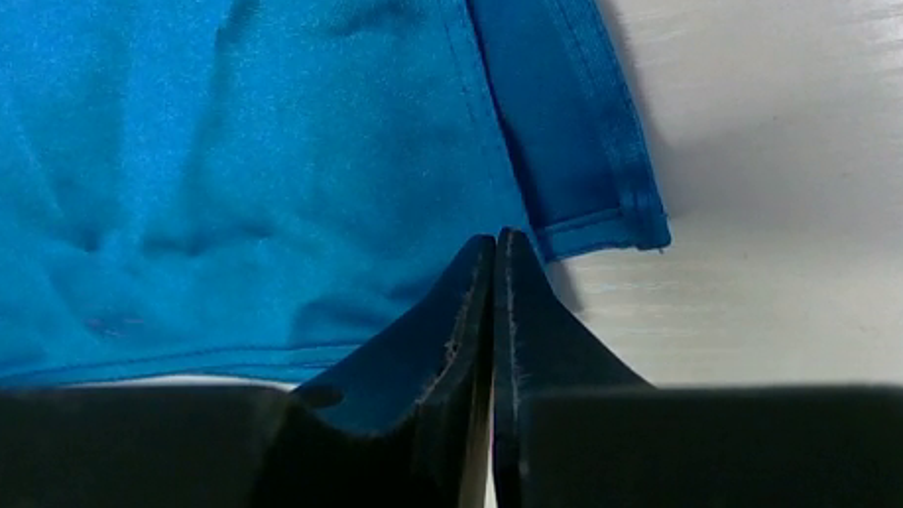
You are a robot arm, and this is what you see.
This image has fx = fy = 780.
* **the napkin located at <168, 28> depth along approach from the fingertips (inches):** 2.2
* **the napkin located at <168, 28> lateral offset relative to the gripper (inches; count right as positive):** -3.0
